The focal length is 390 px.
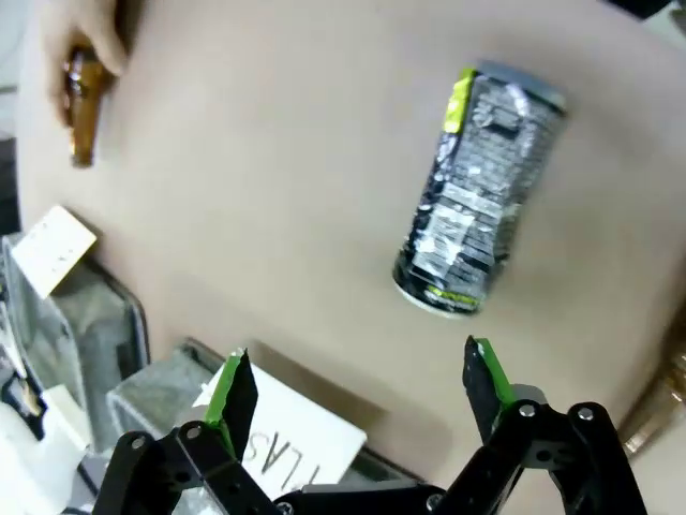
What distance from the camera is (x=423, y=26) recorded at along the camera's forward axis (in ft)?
0.582

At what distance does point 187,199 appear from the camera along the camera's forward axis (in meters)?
0.304

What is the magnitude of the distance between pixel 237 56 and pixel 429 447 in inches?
12.44

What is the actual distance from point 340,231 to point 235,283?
112 millimetres

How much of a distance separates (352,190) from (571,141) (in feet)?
0.421

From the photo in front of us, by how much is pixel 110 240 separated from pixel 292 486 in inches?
12.80

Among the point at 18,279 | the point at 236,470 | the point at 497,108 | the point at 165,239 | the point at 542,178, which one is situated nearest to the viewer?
the point at 236,470

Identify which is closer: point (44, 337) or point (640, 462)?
point (640, 462)

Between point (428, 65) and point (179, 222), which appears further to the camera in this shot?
point (179, 222)

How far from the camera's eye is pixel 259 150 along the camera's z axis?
0.831 feet

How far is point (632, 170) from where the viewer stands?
0.501ft

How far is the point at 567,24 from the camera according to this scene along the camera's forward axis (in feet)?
0.469

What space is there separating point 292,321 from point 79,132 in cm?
27.4

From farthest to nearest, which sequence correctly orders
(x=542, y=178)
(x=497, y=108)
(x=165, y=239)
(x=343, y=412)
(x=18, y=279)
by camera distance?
(x=18, y=279) > (x=165, y=239) > (x=343, y=412) > (x=542, y=178) > (x=497, y=108)

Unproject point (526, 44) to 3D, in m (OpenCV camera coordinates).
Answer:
(0.091, -0.109, 0.157)

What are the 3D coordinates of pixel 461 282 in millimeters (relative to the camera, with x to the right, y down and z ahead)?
(54, 8, 173)

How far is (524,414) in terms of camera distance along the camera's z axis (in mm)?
92

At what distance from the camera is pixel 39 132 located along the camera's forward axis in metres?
0.425

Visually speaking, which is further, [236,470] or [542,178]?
[542,178]

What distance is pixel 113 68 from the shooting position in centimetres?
28.3

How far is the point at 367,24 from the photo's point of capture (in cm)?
19.1

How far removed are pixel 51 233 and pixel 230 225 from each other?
0.985 ft

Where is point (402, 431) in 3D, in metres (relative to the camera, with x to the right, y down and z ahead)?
(0.045, 0.126, 0.279)
